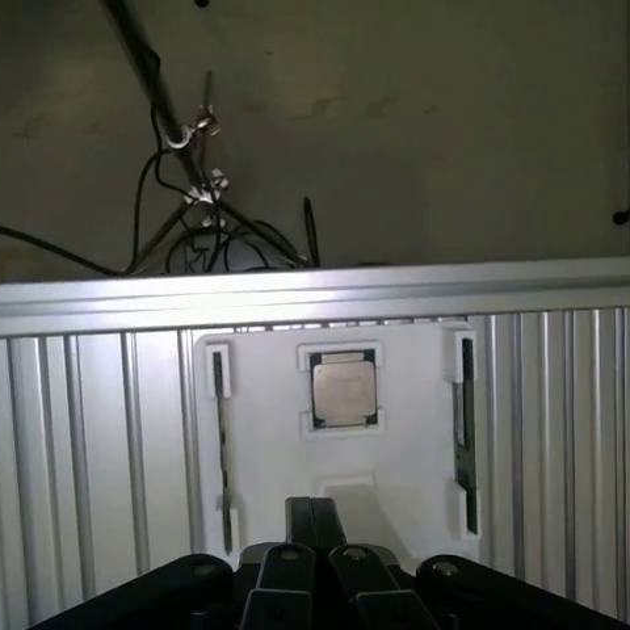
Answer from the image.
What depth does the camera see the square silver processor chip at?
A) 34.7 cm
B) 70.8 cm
A) 34.7 cm
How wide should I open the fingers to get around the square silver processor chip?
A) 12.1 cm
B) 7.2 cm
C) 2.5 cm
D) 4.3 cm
D) 4.3 cm
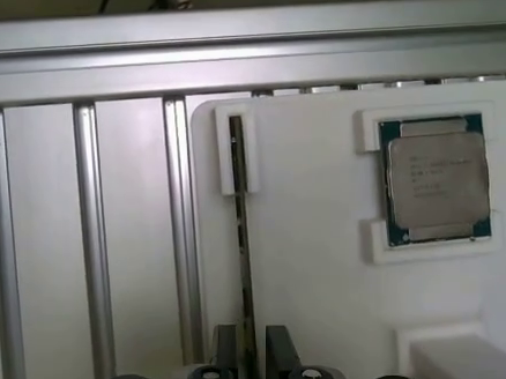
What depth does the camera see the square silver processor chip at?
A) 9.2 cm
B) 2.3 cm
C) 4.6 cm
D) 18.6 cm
D) 18.6 cm
